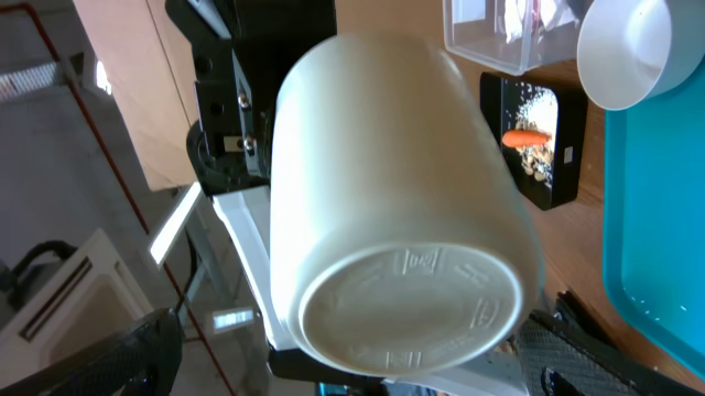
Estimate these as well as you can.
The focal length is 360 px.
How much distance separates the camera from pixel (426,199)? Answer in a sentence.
Pixel (426,199) is at a depth of 65 mm.
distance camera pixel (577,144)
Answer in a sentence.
From the viewpoint of this photo, pixel (577,144) is 487 mm away.
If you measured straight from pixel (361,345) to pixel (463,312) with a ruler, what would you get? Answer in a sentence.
The actual distance between pixel (361,345) and pixel (463,312) is close to 23 mm.
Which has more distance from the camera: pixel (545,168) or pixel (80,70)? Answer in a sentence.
Given pixel (80,70) and pixel (545,168), the farther one from the lens is pixel (80,70).
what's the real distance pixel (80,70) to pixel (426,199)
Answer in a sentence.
The Euclidean distance from pixel (80,70) to pixel (426,199) measures 3155 mm.
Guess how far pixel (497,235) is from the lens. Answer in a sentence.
The distance from the camera to pixel (497,235) is 63 mm.
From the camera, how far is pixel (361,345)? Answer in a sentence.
From where the picture was taken, pixel (361,345) is about 80 mm away.
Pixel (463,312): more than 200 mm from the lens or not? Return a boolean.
false
